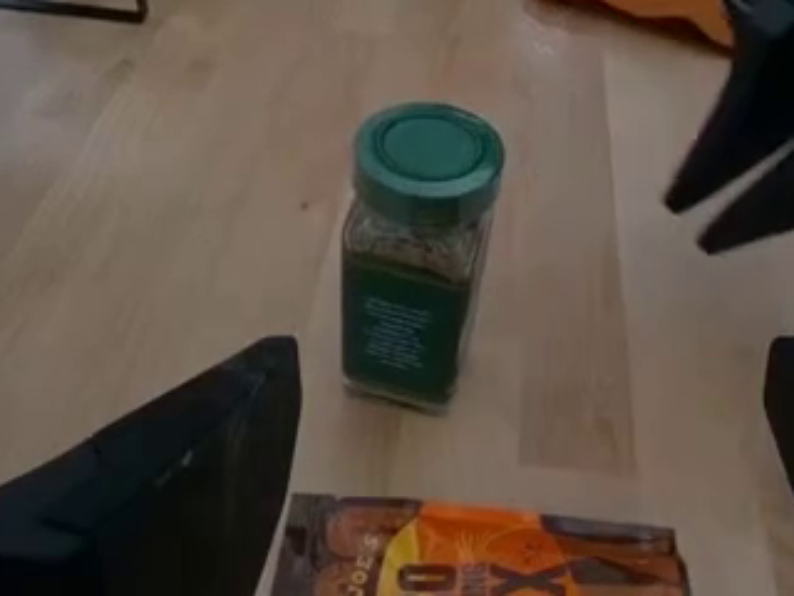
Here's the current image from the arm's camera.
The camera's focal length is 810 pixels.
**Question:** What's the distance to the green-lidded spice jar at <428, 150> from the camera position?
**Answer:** 23.1cm

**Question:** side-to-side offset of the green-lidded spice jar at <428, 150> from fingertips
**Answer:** 2.1cm to the left

